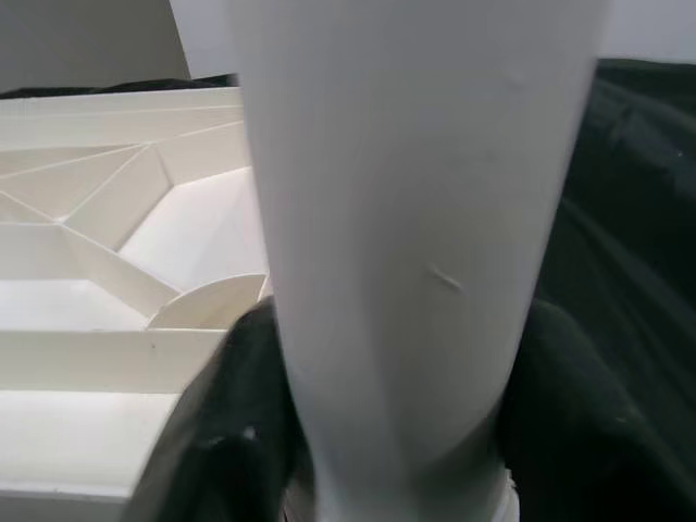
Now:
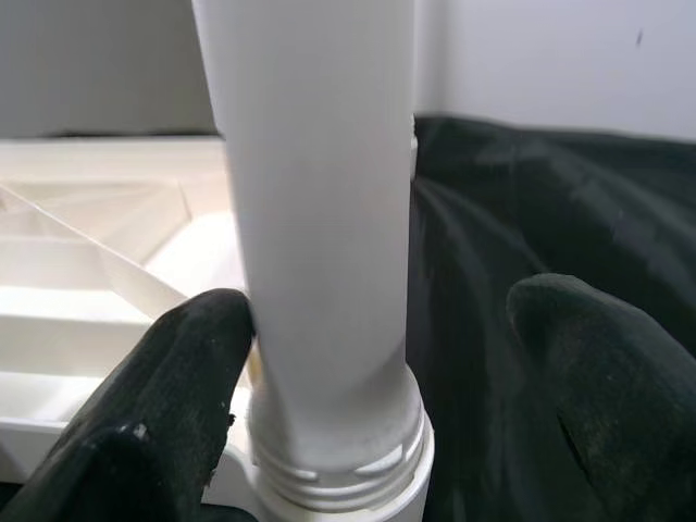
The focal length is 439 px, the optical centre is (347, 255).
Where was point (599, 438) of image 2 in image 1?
on the gripper
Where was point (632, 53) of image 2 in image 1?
out of view
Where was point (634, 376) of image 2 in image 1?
on the gripper
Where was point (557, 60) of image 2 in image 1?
out of view
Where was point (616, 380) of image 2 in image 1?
on the gripper
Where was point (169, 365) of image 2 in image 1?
on the gripper
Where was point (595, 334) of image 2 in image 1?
on the gripper
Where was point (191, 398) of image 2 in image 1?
on the gripper
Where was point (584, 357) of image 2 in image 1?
on the gripper
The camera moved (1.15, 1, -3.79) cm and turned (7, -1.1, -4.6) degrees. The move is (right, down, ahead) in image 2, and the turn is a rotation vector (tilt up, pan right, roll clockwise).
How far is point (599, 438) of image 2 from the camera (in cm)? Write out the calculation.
Match in image 1: it moves with the camera, so can't triangulate
Depth by eye ≈ 6.8 cm
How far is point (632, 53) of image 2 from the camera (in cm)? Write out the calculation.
Match in image 1: out of view, so can't triangulate
Depth by eye ≈ 42.8 cm
